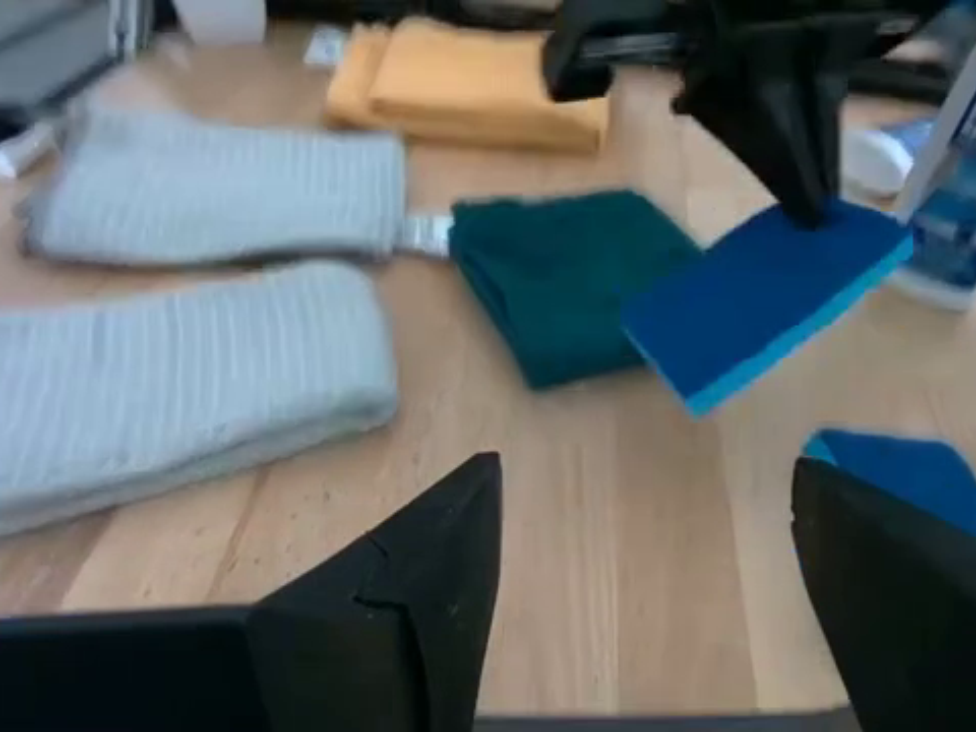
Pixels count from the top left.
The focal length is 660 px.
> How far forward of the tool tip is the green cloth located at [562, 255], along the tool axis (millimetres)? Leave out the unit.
247
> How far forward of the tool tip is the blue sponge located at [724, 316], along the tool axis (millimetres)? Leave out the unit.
154
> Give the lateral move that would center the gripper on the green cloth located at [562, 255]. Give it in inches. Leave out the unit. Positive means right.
-1.0
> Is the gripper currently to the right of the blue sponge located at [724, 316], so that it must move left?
No.
